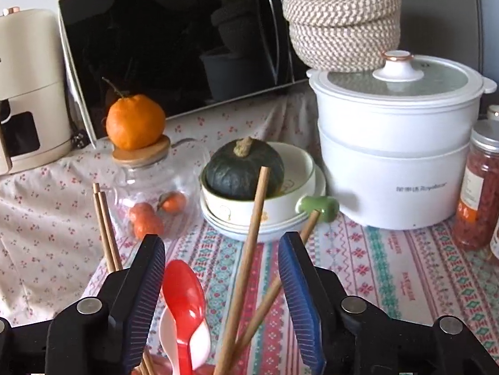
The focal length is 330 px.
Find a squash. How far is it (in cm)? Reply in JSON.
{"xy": [244, 173], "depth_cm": 40.2}
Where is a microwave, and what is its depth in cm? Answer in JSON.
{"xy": [181, 46], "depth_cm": 53.3}
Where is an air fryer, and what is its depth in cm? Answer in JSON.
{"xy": [6, 91], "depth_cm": 48.9}
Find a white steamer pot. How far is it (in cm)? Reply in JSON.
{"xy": [396, 150], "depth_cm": 32.1}
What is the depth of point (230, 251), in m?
0.416
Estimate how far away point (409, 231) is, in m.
0.375
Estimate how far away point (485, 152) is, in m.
0.266
